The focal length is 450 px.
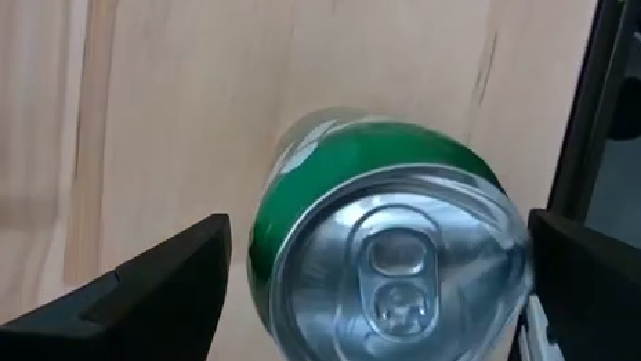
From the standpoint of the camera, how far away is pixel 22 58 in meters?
0.19

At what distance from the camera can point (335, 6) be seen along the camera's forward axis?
0.643 ft

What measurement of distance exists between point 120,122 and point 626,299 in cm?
19.4

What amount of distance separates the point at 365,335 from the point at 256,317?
0.14m

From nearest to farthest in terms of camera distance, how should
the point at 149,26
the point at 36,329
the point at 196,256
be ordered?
the point at 36,329
the point at 196,256
the point at 149,26

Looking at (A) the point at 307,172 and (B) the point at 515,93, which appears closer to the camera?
(A) the point at 307,172

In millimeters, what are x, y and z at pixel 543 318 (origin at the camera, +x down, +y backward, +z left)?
(71, -230, -115)

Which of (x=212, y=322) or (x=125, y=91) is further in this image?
(x=125, y=91)

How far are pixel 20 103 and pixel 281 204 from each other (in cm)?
16.2

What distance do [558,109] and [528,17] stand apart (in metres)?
0.05

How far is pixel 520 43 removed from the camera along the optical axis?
8.09 inches

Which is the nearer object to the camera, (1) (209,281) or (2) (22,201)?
(1) (209,281)

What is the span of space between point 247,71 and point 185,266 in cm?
13.5

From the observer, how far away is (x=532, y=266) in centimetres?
9.5

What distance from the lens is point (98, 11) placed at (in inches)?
7.47

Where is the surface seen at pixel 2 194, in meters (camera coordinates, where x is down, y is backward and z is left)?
(0.006, -0.203, 0.143)

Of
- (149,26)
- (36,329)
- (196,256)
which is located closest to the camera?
(36,329)

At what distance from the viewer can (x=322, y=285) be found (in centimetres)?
9.3

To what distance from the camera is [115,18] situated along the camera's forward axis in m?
0.19

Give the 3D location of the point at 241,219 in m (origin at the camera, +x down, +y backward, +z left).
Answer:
(0.018, -0.214, 0.037)

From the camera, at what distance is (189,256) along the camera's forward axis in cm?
8.3

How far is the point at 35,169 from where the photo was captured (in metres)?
0.20
